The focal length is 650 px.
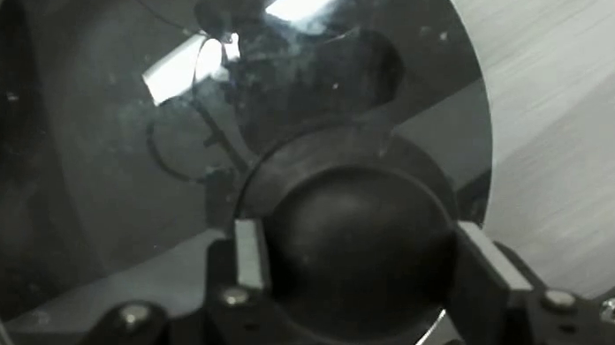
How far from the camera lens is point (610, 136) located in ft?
1.33

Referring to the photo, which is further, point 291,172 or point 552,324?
point 291,172

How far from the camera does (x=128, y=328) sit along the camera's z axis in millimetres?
111

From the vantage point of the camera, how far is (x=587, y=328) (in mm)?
123

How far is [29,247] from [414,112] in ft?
0.41

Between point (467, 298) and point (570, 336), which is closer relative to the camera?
point (570, 336)

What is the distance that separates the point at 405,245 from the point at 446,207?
17mm

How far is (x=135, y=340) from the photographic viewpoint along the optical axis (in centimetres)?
10.8

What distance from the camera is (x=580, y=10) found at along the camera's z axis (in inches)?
15.02

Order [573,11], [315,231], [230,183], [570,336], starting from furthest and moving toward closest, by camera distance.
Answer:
[573,11], [230,183], [315,231], [570,336]

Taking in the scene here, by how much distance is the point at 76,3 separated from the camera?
183 millimetres

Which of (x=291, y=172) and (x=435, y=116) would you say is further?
(x=435, y=116)

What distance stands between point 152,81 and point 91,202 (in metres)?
0.04

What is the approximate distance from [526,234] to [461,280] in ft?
0.89

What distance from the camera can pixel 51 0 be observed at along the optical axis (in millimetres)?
182

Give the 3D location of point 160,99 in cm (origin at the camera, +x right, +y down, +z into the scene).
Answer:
(-4.3, -2.2, 18.7)

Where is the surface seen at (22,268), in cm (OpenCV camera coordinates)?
(-8.9, 3.0, 19.4)

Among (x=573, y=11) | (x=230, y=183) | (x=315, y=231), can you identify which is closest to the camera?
(x=315, y=231)

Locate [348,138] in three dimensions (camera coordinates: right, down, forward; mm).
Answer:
(10, -8, 165)

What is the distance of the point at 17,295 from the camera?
0.640 ft

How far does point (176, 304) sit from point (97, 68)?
0.08 metres

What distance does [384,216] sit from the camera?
5.96 inches

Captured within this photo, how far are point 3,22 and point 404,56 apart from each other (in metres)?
0.12
